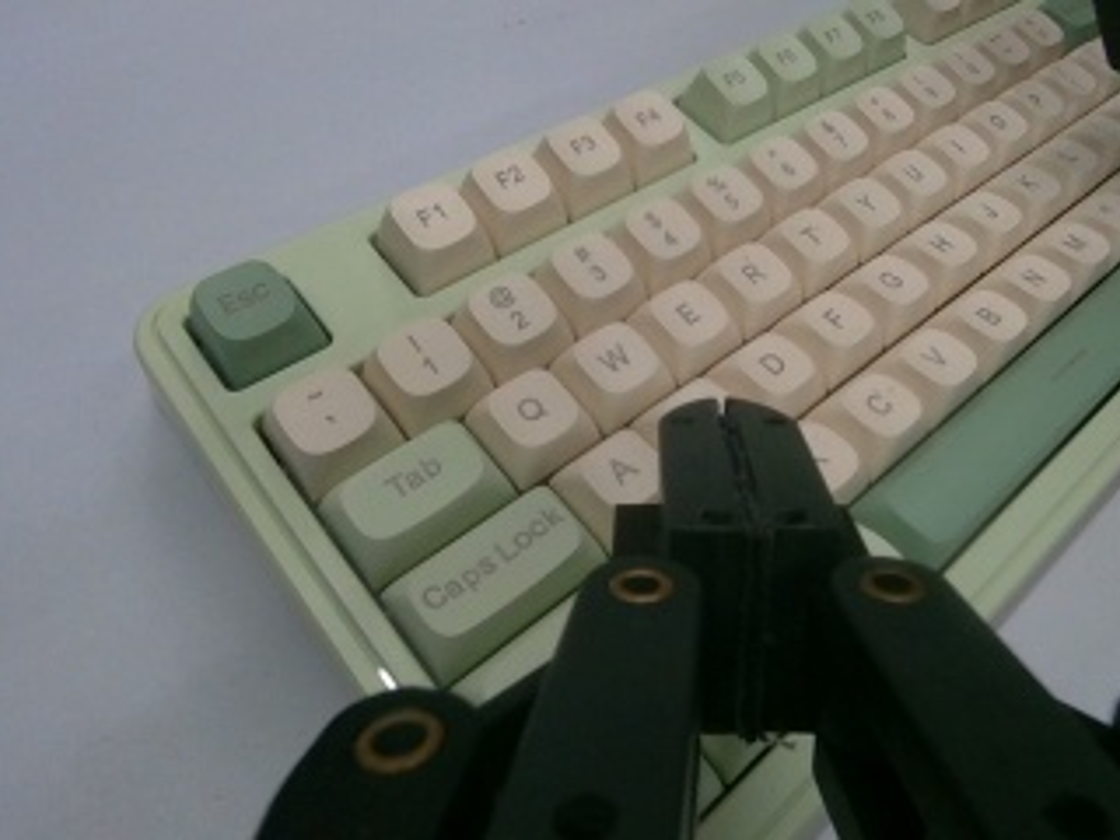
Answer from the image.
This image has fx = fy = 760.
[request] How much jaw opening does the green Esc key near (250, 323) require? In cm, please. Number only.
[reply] 1.9
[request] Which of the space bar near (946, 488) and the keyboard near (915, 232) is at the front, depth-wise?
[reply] space bar
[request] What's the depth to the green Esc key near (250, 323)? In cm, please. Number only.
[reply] 13.1
